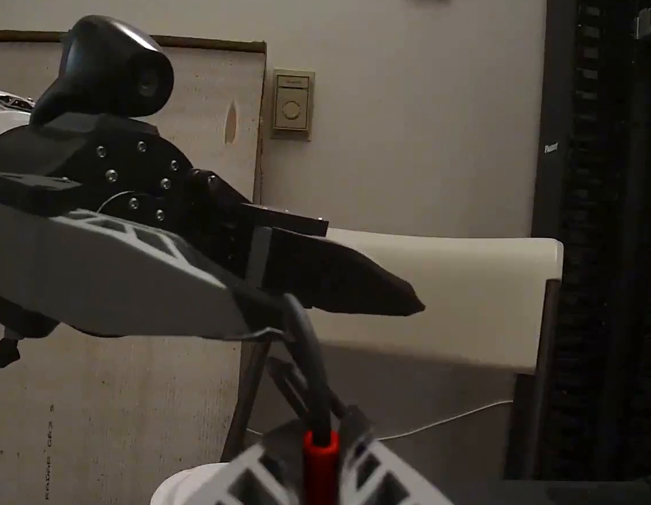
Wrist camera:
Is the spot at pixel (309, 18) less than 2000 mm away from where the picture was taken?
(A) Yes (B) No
A
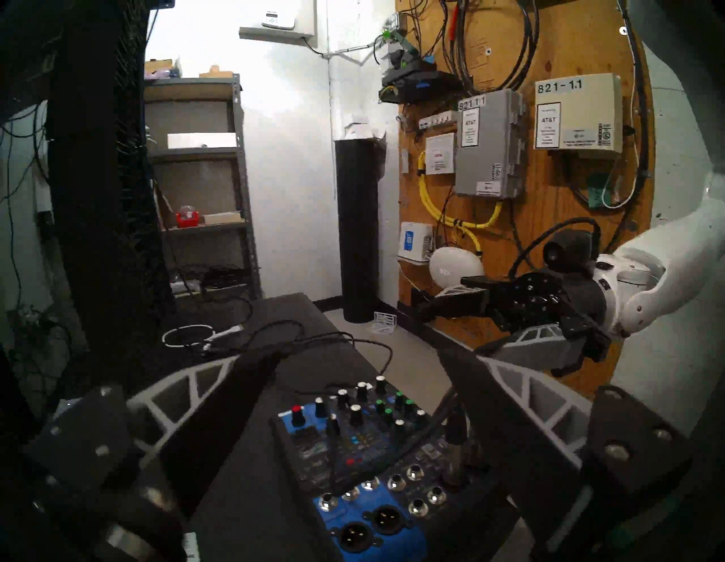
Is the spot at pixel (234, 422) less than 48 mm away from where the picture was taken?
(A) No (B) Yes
A
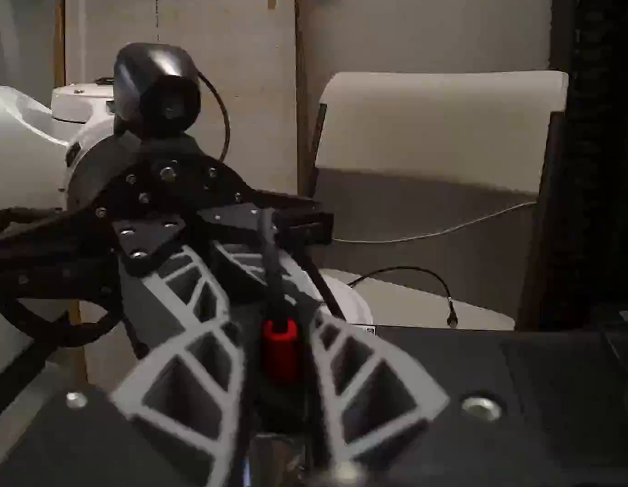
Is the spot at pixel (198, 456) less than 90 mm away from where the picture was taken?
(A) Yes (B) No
A
